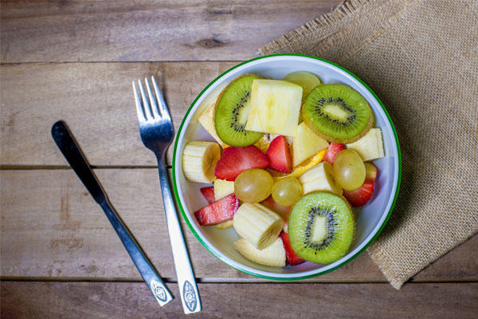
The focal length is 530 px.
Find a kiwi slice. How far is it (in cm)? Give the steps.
Location: (337, 113)
Endpoints: (303, 101), (372, 125)
Size in the image = sqrt((372 - 303)^2 + (125 - 101)^2) = 73 px
Real size: about 4.9 cm
Depth = focal length * real size / size in the image = 530 * 4.9 / 73 = 35.6 cm
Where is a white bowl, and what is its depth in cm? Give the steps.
Location: (229, 236)
Endpoints: (173, 179), (399, 156)
Size in the image = sqrt((399 - 173)^2 + (179 - 156)^2) = 227 px
Real size: about 15.7 cm
Depth = focal length * real size / size in the image = 530 * 15.7 / 227 = 36.7 cm
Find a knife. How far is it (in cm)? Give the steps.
Location: (109, 210)
Endpoints: (55, 124), (166, 302)
Size in the image = sqrt((166 - 55)^2 + (302 - 124)^2) = 210 px
Real size: about 17.3 cm
Depth = focal length * real size / size in the image = 530 * 17.3 / 210 = 43.7 cm
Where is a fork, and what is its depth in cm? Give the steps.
Location: (158, 145)
Endpoints: (146, 78), (192, 313)
Size in the image = sqrt((192 - 146)^2 + (313 - 78)^2) = 239 px
Real size: about 19.4 cm
Depth = focal length * real size / size in the image = 530 * 19.4 / 239 = 43.0 cm
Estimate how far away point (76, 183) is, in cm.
44.6
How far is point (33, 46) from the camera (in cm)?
45.7
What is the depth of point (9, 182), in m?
0.451
